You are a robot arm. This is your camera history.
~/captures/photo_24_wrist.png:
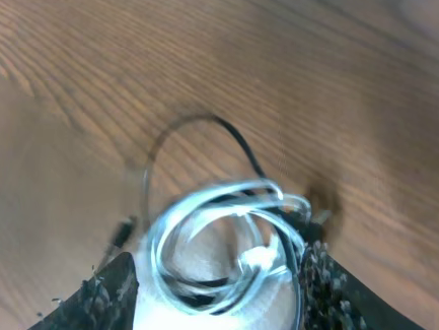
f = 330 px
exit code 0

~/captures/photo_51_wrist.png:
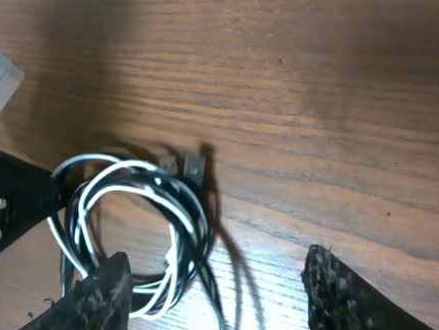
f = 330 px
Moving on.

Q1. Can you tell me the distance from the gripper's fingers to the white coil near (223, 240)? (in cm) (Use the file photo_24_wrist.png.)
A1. I estimate 17.8 centimeters.

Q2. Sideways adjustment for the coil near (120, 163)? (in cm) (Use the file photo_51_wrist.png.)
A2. That's 6.3 centimeters left.

